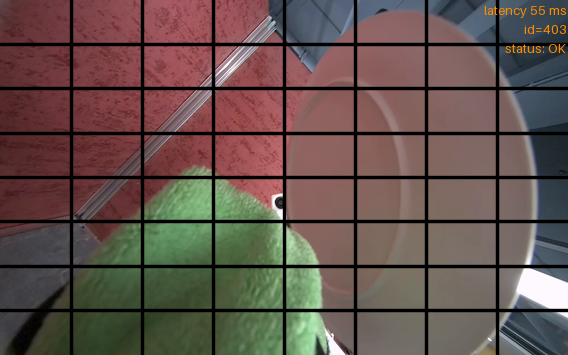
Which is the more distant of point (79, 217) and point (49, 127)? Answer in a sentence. Point (79, 217) sits farther back.
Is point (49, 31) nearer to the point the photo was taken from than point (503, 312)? no
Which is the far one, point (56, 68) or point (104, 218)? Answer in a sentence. The farther one is point (104, 218).
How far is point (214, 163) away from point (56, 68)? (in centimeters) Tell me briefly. Approximately 43.9 centimetres.
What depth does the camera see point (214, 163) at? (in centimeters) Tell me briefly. 74.2 centimetres or so.
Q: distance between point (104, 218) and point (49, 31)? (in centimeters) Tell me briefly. 63.7 centimetres
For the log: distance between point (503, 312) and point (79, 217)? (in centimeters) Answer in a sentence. I get 103.6 centimetres.
